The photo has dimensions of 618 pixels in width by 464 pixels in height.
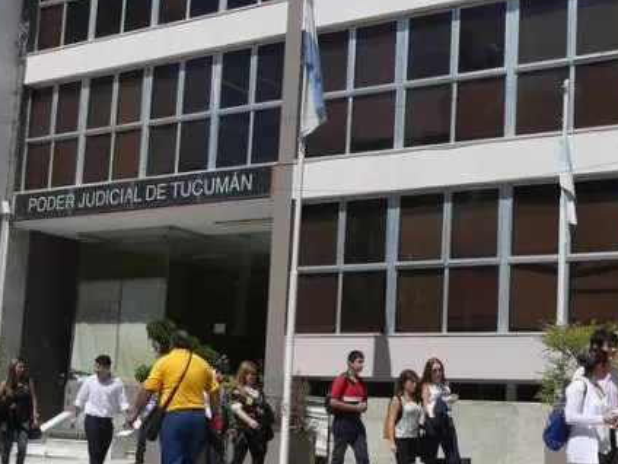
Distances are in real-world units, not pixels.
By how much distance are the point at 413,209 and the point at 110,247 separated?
9240mm

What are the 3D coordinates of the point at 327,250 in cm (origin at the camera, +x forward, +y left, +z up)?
(2362, -34, -33)

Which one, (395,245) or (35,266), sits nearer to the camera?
(395,245)

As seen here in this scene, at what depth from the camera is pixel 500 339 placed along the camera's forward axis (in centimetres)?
2123

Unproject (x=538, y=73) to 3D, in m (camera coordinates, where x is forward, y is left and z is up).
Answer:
(21.52, -3.88, 2.67)

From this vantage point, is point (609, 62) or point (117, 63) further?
point (117, 63)

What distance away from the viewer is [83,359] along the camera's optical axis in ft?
95.0

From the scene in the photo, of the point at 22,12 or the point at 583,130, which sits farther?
the point at 22,12

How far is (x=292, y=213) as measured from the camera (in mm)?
23938

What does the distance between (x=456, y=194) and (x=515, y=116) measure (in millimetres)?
1705

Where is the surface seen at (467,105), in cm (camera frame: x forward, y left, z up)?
(2224, -276, 220)

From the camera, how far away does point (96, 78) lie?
27.7m

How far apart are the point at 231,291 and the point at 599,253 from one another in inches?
428

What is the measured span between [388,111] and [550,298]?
4707 mm

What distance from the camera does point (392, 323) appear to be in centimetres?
2253

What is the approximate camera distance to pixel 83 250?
97.8 ft

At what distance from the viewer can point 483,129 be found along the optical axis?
72.2ft

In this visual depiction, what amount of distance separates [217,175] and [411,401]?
481 inches

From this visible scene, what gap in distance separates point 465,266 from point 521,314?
4.40 ft

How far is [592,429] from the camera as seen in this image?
31.5 feet

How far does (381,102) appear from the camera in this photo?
2329cm
